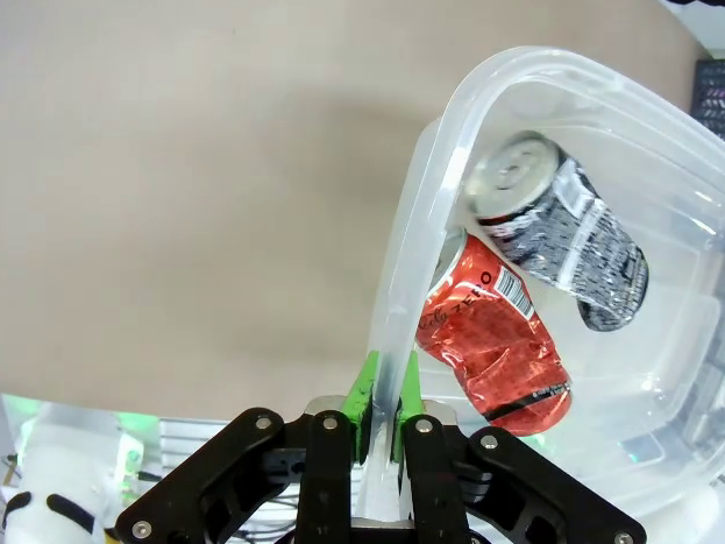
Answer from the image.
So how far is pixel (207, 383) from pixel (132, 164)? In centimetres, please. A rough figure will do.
That's roughly 20 cm.
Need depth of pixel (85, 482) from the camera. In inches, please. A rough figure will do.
Roughly 14 in from the viewpoint.
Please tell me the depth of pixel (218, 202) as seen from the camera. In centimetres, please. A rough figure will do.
Close to 31 cm.
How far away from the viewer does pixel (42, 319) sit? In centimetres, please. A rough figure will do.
Maybe 29 cm.
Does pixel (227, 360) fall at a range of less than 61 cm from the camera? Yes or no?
Yes.
